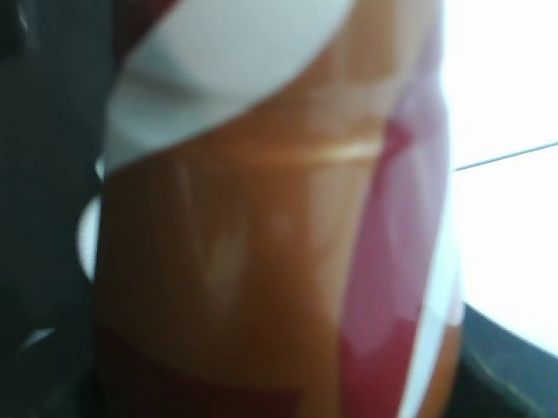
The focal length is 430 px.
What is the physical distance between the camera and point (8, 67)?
258 millimetres

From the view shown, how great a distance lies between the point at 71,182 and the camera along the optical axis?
0.899 ft

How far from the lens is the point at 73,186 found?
27.4 cm

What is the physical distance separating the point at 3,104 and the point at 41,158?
3.6cm

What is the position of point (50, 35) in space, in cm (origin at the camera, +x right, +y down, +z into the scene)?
(-15.8, -10.8, 29.5)

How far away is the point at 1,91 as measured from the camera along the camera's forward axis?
0.25 meters

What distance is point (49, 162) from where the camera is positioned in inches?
10.36

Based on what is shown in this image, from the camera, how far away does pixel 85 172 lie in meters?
0.29

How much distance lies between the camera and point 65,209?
0.863ft

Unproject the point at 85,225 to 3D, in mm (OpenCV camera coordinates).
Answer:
(-123, 21, 272)

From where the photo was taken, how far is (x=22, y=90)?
0.26m

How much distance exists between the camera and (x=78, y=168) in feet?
0.93

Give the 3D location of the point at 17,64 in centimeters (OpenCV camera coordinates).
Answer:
(-16.2, -7.9, 26.5)
